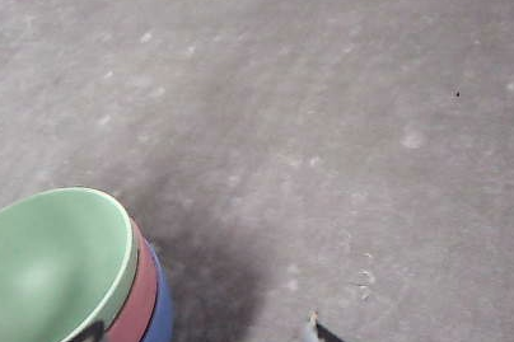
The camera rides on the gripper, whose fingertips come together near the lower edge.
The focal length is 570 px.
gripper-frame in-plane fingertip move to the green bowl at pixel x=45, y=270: left: 12 centimeters / down: 12 centimeters
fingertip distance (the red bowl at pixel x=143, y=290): 21 centimeters
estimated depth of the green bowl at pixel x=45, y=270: 43 centimeters
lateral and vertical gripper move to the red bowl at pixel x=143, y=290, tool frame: left: 4 centimeters / down: 9 centimeters
